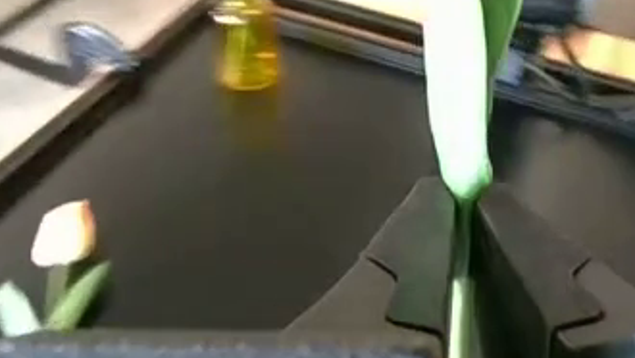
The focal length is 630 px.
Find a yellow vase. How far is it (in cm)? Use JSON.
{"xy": [249, 70], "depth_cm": 64.1}
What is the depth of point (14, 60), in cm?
202.2
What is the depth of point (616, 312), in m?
0.06
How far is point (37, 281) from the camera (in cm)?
47.0
